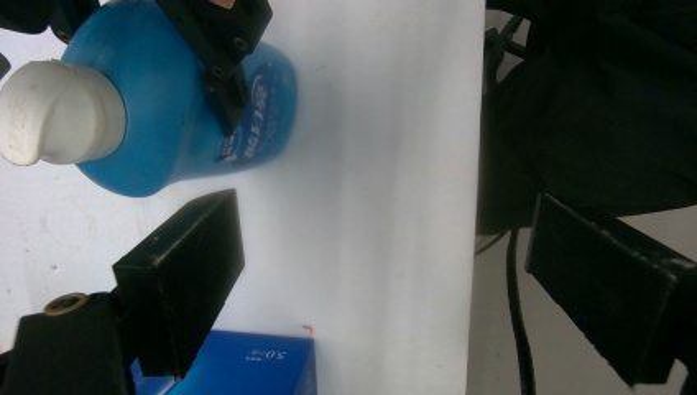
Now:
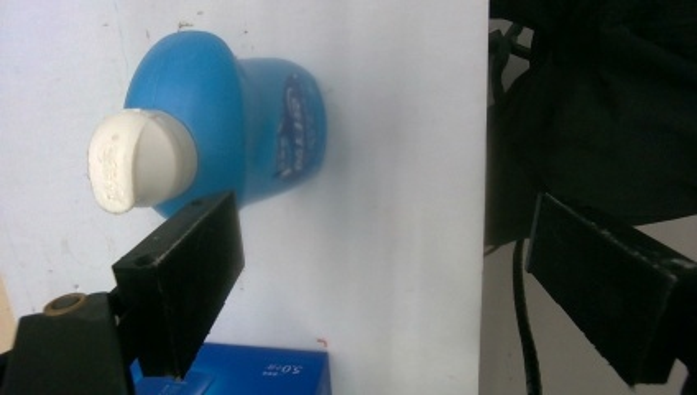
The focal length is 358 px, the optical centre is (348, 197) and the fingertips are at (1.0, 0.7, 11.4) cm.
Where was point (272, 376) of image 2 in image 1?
[255, 361]
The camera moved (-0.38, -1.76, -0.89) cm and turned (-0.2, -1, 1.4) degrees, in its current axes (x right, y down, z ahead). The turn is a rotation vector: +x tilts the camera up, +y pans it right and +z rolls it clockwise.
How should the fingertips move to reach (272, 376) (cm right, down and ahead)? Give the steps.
Same point in image 1: (255, 361)
Lens distortion: small
Without the rotation = (255, 361) rotated by (0.2, 1, -1.4) degrees = (266, 361)
Disparity in y = 361 - 376 = -15 px
Pixels from centre = 361 - 197 = 164 px
Depth = (focal length · move down - pixels from centre · move ahead) / disparity = (358 · (-1.76) - 164 · (-0.89)) / (-15) = (-630.08 - (-145.96)) / (-15) = -484.12 / (-15) = 32.3 cm
Right of the camera ≈ -7.0 cm
Down from the camera ≈ 16.2 cm
Offset = (right, down, depth) - fingertips = (-7.0, 16.2, 32.3) - (1.0, 0.7, 11.4) = (-8.0, 15.5, 20.9) cm
Between the fingers? no
